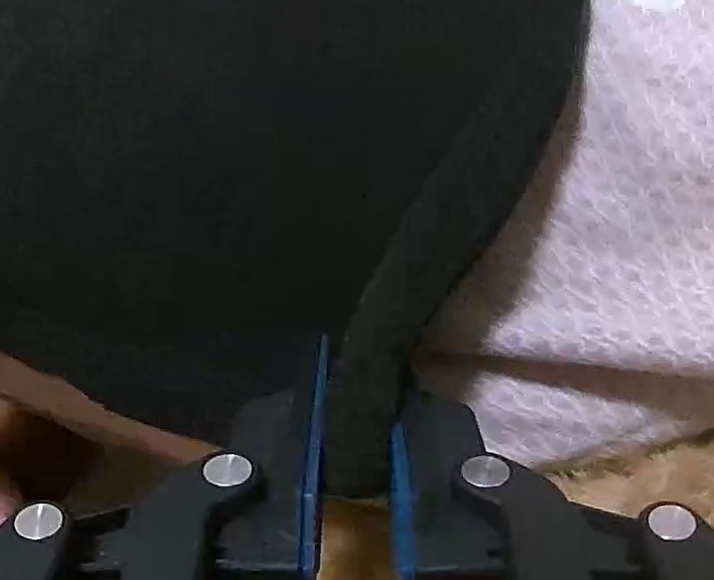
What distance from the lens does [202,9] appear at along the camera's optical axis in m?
0.16

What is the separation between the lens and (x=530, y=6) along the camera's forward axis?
0.13 metres

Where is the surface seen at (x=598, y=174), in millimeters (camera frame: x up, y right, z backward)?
(23, 51, -120)

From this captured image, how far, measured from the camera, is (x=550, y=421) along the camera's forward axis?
11.5cm

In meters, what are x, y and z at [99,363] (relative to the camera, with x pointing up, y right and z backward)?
(-0.021, -0.066, -0.146)

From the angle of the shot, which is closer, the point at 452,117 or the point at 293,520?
the point at 293,520

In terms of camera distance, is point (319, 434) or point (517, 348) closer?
point (319, 434)

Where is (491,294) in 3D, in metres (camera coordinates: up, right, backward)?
(-0.001, 0.027, -0.120)

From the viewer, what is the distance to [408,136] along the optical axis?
0.426 feet

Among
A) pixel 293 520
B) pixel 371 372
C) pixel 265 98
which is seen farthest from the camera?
pixel 265 98

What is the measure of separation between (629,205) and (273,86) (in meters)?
0.09

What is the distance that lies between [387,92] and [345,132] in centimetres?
1.4

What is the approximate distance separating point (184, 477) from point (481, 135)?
0.09 metres

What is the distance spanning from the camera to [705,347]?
0.10 metres

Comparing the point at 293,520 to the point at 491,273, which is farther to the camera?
the point at 491,273

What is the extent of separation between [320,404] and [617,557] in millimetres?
52

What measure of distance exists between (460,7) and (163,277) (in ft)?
0.32

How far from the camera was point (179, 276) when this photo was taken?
5.54 inches

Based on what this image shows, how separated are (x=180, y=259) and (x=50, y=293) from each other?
0.04 metres

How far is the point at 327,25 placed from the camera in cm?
14.7

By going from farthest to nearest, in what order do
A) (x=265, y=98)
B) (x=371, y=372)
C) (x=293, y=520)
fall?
1. (x=265, y=98)
2. (x=371, y=372)
3. (x=293, y=520)

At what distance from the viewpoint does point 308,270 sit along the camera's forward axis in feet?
0.43

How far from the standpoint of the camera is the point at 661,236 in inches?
4.32
